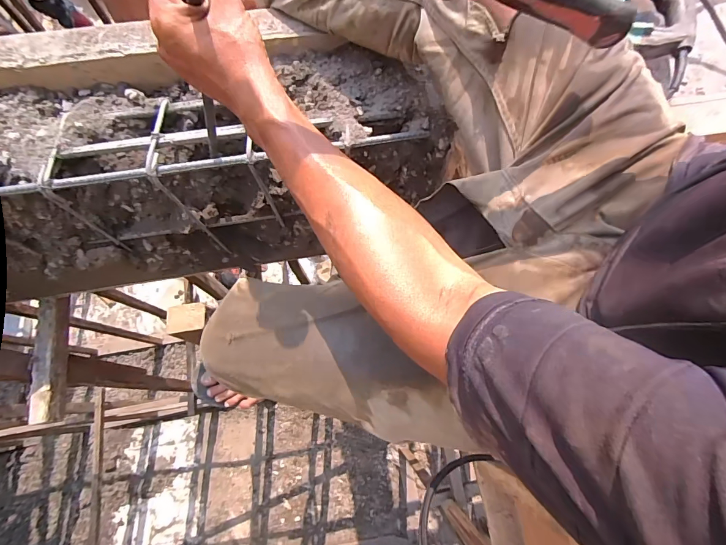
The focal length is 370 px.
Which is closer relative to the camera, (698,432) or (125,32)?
(698,432)

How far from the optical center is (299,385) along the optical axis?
367mm

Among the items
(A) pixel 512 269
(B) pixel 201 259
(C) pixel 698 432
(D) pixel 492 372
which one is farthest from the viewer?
(B) pixel 201 259

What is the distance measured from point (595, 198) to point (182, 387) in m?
1.59

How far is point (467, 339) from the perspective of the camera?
20.5 cm

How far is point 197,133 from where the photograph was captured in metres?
0.59

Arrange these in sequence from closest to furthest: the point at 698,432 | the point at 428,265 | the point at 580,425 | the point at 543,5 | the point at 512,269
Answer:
the point at 698,432 < the point at 580,425 < the point at 428,265 < the point at 543,5 < the point at 512,269

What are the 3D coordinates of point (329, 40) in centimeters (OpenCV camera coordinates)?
(-5.5, -37.3, 60.2)

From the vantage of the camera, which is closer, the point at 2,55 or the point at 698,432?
the point at 698,432

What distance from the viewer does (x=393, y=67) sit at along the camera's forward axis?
596 mm

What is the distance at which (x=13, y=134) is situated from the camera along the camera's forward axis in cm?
56.4

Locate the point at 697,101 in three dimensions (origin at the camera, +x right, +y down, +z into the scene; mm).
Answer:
(507, -259, 567)

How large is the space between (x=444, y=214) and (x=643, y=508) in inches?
13.47

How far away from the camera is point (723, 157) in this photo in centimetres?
34.9

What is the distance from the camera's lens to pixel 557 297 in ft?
1.14

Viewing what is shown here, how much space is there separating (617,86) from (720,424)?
0.39m

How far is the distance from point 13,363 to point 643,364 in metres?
1.08

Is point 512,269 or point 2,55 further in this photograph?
point 2,55

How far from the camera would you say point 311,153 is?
290 millimetres

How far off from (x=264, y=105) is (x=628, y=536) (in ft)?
1.08

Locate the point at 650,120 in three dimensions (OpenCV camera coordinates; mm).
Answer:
(297, -157, 387)

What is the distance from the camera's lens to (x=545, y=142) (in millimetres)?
400

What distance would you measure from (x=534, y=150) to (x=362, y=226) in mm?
251
